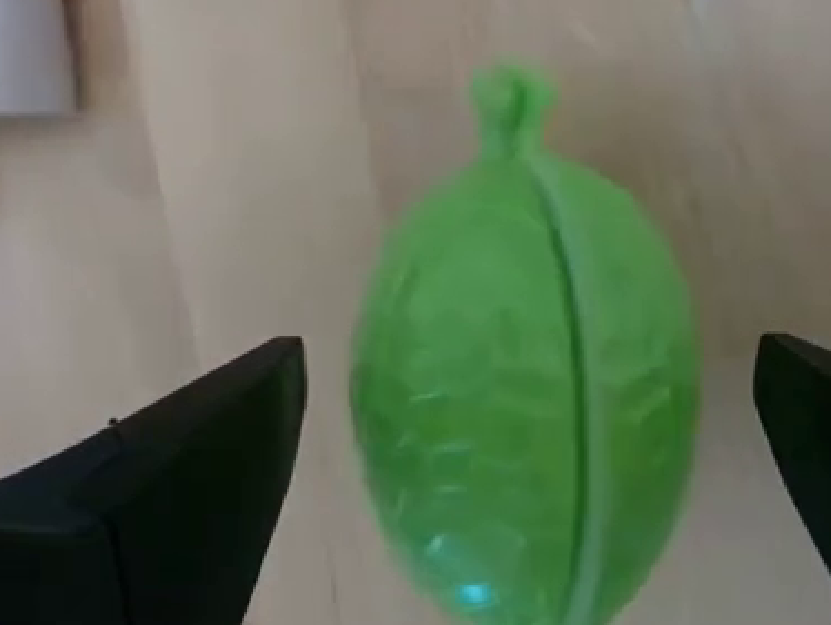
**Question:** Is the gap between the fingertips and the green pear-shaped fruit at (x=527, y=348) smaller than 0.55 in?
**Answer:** no

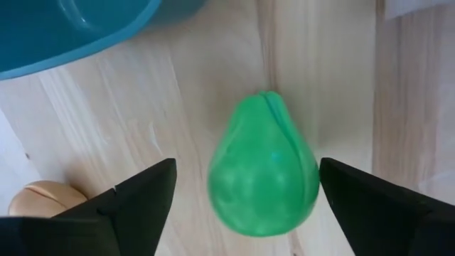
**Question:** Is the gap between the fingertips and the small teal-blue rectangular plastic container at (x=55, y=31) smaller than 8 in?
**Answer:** yes

